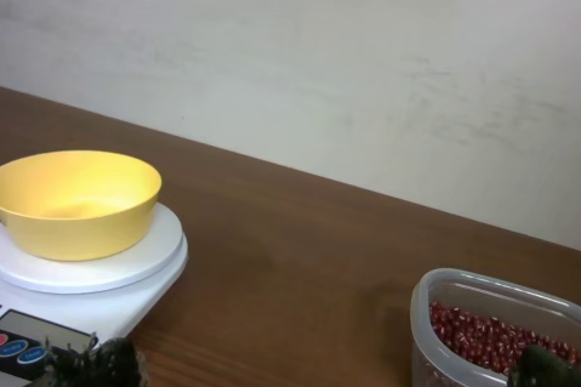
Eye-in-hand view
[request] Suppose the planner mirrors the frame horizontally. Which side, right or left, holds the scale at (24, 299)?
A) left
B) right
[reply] B) right
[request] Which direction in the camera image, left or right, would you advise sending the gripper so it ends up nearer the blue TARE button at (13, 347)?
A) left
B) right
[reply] A) left
